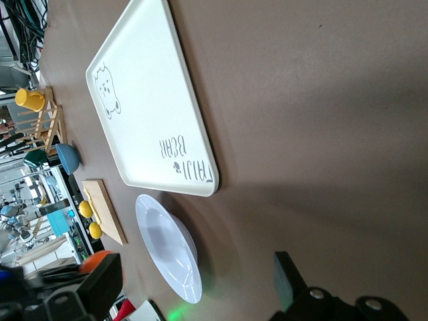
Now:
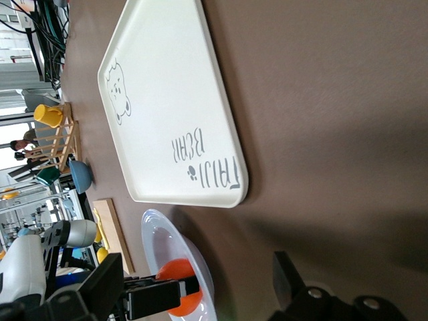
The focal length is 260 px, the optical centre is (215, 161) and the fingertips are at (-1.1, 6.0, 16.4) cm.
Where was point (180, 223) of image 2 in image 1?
[168, 204]
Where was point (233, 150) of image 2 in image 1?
[207, 157]
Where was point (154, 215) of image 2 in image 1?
[147, 199]
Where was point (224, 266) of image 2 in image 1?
[204, 237]
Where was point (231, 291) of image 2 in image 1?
[209, 254]
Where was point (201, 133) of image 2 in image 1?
[183, 139]
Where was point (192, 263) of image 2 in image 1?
[180, 236]
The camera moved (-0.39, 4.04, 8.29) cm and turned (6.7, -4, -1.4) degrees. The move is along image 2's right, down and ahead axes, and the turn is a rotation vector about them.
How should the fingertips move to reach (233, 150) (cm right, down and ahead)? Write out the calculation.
Match in image 1: (207, 157)
Lens distortion: small
Corrected for the turn = (207, 157) rotated by (-6.7, 4, 1.4) degrees = (225, 188)
Shift in y = 188 - 150 = 38 px
Pixels from centre = 188 - 161 = 27 px
Depth = (focal length × move down - pixels from centre × move ahead) / shift = (260 × 4.04 - 27 × 8.29) / 38 = (1050.4 - 223.83) / 38 = 826.57 / 38 = 21.8 cm
Right of the camera = (x - centre x) × depth / focal length = (233 - 215) × 21.8 / 260 = 1.5 cm
Down from the camera = (y - centre y) × depth / focal length = (150 - 161) × 21.8 / 260 = -0.9 cm
Offset = (right, down, depth) - fingertips = (1.5, -0.9, 21.8) - (-1.1, 6.0, 16.4) = (2.6, -6.9, 5.4) cm
Between the fingers? no
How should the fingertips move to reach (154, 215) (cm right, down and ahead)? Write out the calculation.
Match in image 1: (147, 199)
Lens distortion: small
Corrected for the turn = (147, 199) rotated by (-6.7, 4, 1.4) degrees = (163, 228)
Shift in y = 228 - 215 = 13 px
Pixels from centre = 228 - 161 = 67 px
Depth = (focal length × move down - pixels from centre × move ahead) / shift = (260 × 4.04 - 67 × 8.29) / 13 = (1050.4 - 555.43) / 13 = 494.97 / 13 = 38.1 cm
Right of the camera = (x - centre x) × depth / focal length = (154 - 215) × 38.1 / 260 = -8.9 cm
Down from the camera = (y - centre y) × depth / focal length = (215 - 161) × 38.1 / 260 = 7.9 cm
Offset = (right, down, depth) - fingertips = (-8.9, 7.9, 38.1) - (-1.1, 6.0, 16.4) = (-7.8, 1.9, 21.7) cm
Between the fingers? no
